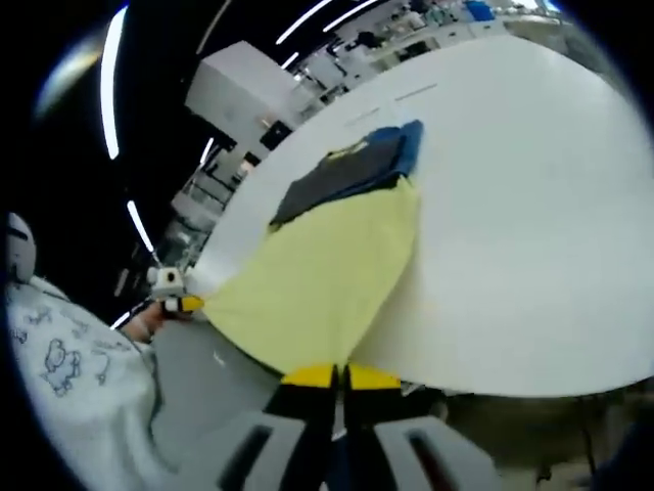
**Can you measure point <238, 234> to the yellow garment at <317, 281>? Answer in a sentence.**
From point <238, 234> to the yellow garment at <317, 281> it is 0.68 metres.

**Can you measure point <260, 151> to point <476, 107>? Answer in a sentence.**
From point <260, 151> to point <476, 107> it is 3.27 metres.

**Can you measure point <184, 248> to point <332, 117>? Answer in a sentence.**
From point <184, 248> to point <332, 117> it is 5.69 metres.

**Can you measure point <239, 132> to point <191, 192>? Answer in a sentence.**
From point <239, 132> to point <191, 192> it is 3.33 metres.

